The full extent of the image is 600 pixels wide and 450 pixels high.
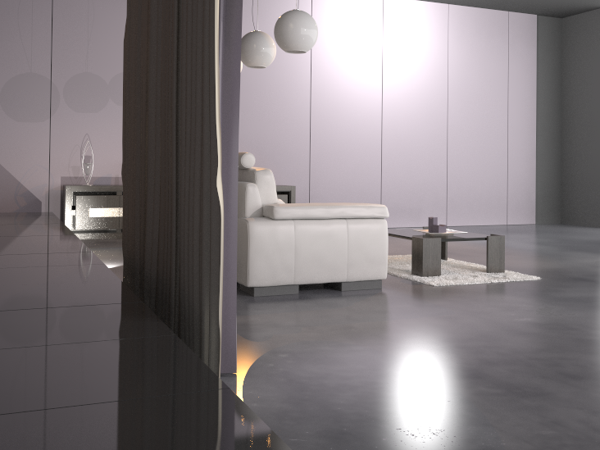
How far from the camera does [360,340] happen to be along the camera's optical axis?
10.7 ft

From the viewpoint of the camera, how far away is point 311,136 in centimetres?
890

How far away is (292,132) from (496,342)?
589 centimetres

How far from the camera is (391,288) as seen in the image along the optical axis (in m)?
4.64

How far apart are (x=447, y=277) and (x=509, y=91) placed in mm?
5730

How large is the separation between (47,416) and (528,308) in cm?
314

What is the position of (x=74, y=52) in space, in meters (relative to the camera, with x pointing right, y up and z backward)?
(-2.44, 1.87, -7.81)

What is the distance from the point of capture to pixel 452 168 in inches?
382

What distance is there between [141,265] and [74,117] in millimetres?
4957

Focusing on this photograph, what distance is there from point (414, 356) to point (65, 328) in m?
1.44

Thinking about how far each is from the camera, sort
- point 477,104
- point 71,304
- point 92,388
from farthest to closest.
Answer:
point 477,104 > point 71,304 > point 92,388

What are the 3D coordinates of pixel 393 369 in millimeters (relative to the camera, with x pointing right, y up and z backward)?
(353, -543, -2797)

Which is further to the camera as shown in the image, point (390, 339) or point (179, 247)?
point (390, 339)

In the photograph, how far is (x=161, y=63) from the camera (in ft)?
9.70

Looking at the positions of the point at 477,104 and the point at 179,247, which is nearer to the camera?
the point at 179,247

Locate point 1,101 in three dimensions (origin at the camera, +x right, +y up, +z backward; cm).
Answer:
(-310, 129, -759)

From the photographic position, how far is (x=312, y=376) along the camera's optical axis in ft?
8.85

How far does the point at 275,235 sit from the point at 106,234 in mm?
3866

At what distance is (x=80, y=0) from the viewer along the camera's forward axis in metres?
7.78

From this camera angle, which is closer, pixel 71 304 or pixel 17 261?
pixel 71 304

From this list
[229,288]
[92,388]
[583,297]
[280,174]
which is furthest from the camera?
[280,174]

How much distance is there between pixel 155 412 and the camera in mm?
1392

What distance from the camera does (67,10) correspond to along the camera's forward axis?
7745 millimetres
